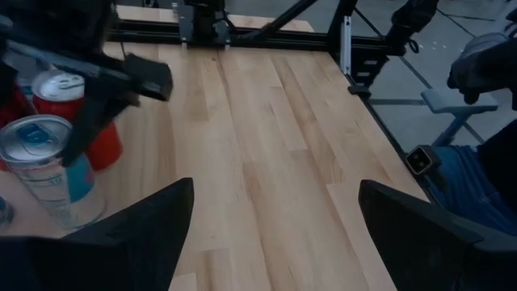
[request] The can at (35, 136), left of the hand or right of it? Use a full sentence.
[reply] To line up with the can at (35, 136), the gripper must shift left.
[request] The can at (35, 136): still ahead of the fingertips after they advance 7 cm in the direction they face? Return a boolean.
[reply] true
